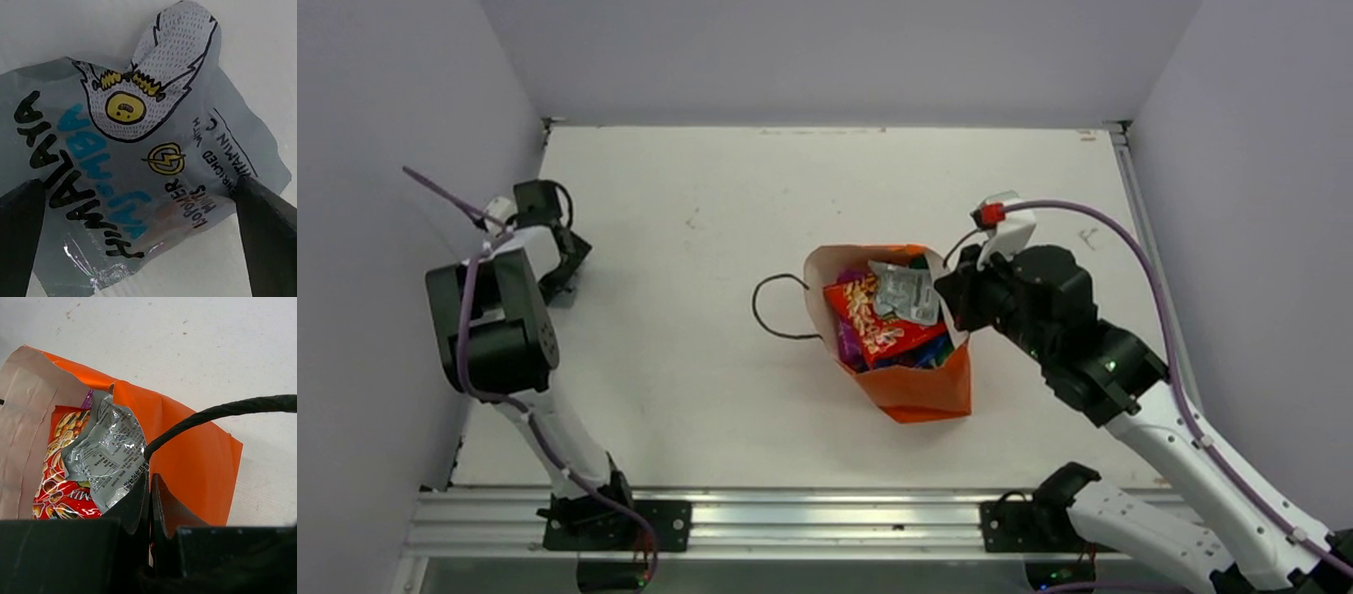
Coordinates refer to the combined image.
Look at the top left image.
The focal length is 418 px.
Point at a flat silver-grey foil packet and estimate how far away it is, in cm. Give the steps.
Position in the image: (120, 151)
Opposite edges: (73, 58), (171, 247)
Span in the image = √((171 − 73)² + (247 − 58)²) = 213 px
True span ≈ 7.5 cm
Distance from the camera = focal length × true span / span in the image = 418 × 7.5 / 213 = 14.7 cm
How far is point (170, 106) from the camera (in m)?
0.138
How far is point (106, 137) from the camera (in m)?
0.139
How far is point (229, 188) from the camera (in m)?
0.148
